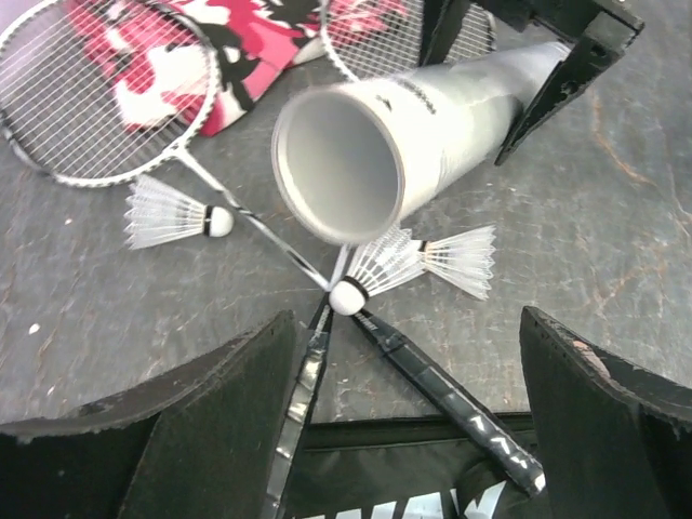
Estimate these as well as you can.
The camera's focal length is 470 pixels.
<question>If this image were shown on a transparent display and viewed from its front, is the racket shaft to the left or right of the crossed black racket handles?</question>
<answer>left</answer>
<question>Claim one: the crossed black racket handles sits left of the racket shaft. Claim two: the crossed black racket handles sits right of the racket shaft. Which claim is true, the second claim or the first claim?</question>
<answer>the second claim</answer>
